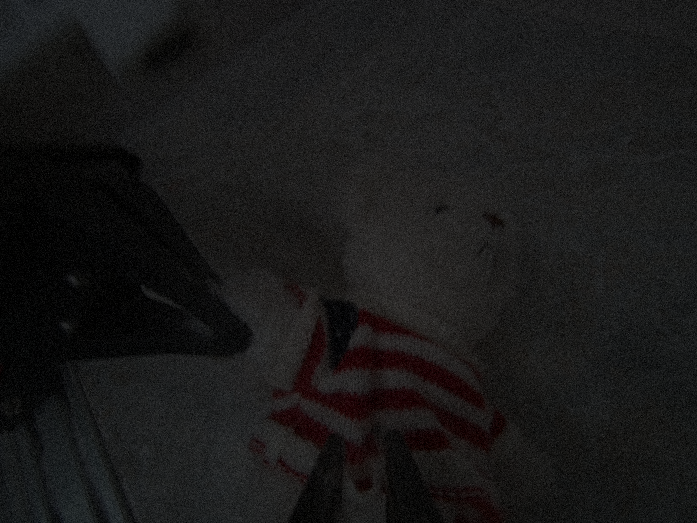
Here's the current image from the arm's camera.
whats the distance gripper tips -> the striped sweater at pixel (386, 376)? 4.1 cm
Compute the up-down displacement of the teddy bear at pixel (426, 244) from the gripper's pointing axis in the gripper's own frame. up by 3.2 cm
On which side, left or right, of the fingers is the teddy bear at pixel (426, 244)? right
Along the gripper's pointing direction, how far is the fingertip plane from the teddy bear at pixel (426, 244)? 8.9 cm
